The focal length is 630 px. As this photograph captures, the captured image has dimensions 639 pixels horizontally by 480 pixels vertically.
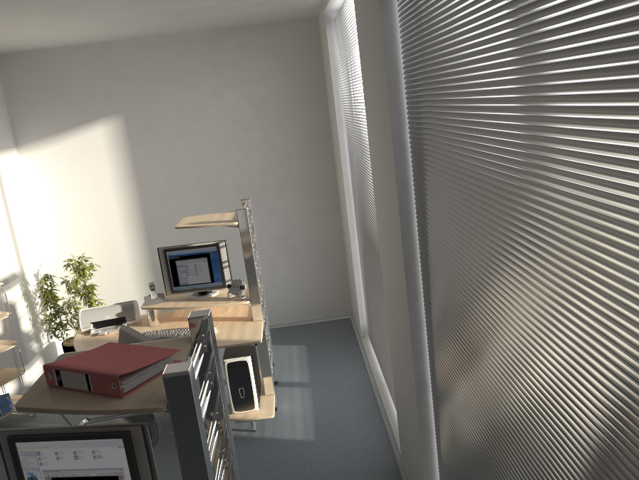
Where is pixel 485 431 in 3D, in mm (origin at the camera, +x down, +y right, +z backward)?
(617, 534, -2011)

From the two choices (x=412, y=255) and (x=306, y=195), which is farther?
(x=306, y=195)

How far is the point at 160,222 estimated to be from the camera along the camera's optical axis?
6304 millimetres

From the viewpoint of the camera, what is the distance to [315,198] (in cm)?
634

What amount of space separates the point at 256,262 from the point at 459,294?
3.04 meters

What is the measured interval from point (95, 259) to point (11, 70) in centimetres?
190

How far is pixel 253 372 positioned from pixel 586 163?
12.0 ft

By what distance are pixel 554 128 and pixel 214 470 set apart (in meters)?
3.53

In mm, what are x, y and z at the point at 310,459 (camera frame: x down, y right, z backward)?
(1418, -60, -4056)

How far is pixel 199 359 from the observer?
207 centimetres

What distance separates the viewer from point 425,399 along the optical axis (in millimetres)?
2934

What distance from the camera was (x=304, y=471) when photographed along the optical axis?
3928mm

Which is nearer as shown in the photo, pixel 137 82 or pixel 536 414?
pixel 536 414

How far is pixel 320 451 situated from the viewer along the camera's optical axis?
13.6ft

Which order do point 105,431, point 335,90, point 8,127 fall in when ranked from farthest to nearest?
point 8,127, point 335,90, point 105,431

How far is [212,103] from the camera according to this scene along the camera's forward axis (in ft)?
20.0

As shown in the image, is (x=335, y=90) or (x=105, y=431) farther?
(x=335, y=90)

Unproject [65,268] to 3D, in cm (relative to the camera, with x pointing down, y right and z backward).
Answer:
(29, -253, -635)

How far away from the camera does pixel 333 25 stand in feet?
17.2

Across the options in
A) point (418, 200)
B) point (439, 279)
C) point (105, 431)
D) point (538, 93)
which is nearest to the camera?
point (538, 93)

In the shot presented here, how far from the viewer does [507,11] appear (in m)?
1.38

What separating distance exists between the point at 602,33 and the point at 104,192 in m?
5.82

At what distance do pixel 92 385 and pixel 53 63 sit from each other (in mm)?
4924
